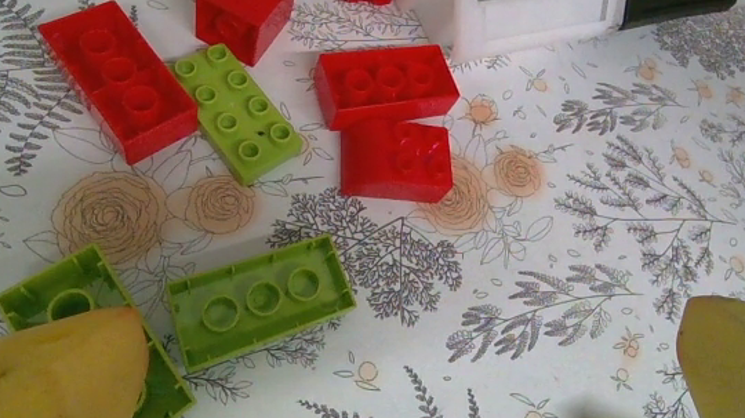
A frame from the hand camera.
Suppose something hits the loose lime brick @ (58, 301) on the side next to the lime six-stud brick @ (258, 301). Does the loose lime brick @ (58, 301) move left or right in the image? left
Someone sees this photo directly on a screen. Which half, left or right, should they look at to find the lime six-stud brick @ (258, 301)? left
